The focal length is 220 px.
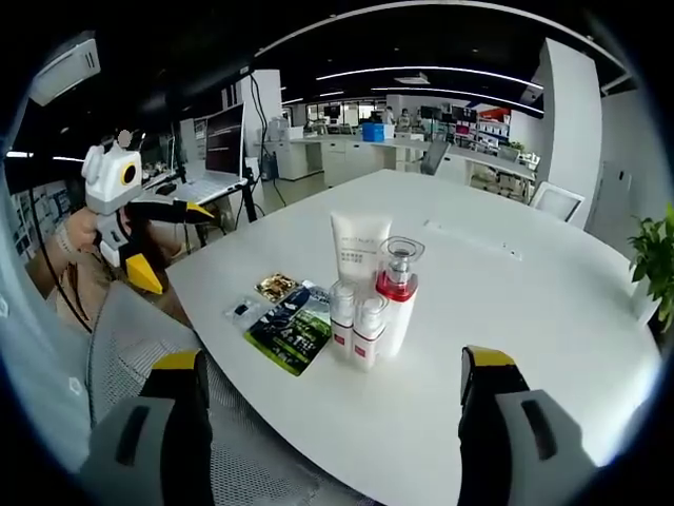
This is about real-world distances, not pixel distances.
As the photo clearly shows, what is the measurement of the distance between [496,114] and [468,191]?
5146 millimetres

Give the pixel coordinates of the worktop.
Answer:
(527, 295)

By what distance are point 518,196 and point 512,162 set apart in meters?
0.80

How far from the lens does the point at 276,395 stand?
225 millimetres

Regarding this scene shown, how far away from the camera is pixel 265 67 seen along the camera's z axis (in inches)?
129.49

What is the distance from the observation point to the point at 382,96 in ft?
15.37

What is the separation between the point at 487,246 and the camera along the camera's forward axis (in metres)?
0.47

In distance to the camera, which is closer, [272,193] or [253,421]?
[253,421]

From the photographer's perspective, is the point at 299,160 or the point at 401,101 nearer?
the point at 299,160

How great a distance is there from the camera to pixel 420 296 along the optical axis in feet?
1.17

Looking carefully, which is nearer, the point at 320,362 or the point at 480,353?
the point at 480,353

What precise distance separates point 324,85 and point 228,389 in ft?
20.87

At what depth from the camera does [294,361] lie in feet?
0.88

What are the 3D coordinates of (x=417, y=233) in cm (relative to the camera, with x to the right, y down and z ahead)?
(21.2, -4.8, 54.1)

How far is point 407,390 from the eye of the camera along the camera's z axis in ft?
0.73

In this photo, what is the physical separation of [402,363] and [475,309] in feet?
0.56

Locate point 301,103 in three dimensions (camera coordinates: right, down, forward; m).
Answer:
(-0.869, -3.909, 4.859)

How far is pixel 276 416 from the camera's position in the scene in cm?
20.0
